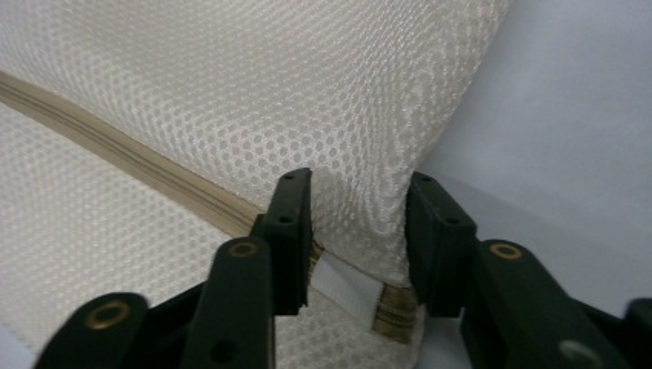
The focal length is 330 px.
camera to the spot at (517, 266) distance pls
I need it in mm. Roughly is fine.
65 mm

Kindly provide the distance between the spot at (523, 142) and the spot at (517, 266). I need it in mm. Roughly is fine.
76 mm

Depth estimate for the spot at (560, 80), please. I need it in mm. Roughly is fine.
124 mm

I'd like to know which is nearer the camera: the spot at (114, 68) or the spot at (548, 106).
the spot at (548, 106)

